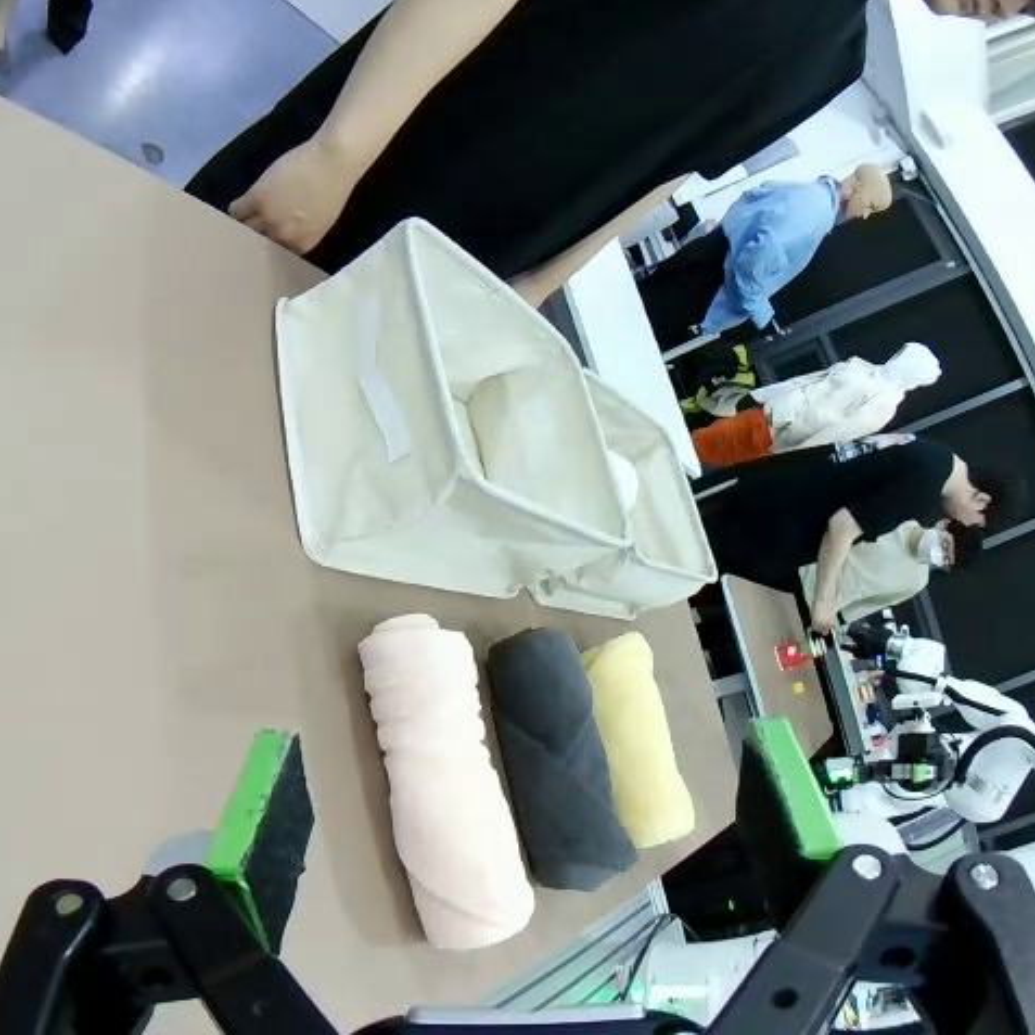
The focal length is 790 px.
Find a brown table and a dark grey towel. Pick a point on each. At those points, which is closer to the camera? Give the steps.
Brown table: pixel (14, 539), depth ~ 32.2 cm
Dark grey towel: pixel (554, 751), depth ~ 58.3 cm
Comparison: 32.2 < 58.3
Closer: brown table
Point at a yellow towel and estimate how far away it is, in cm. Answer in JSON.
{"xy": [636, 734], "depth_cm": 73.5}
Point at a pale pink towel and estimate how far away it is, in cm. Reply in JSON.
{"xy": [443, 775], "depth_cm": 45.8}
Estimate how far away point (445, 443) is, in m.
0.47
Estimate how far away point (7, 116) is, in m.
0.38
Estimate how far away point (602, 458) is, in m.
0.71
